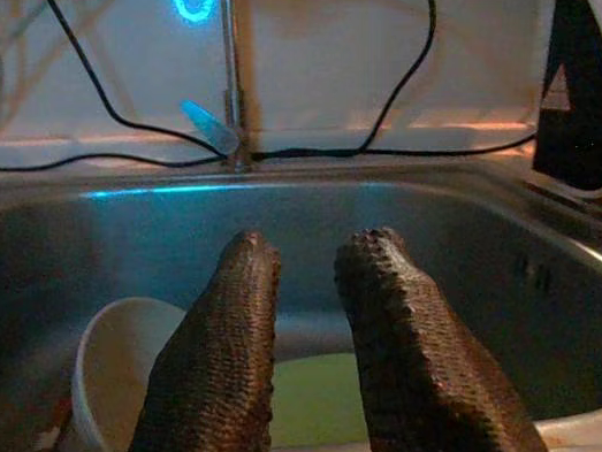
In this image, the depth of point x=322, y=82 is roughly 0.542 m.
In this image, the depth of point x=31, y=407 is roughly 0.406 m.
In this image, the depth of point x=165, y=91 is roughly 0.518 m.
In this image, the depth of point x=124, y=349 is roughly 0.348 m.
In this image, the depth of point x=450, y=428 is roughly 0.059 m.
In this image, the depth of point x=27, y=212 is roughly 0.434 m.
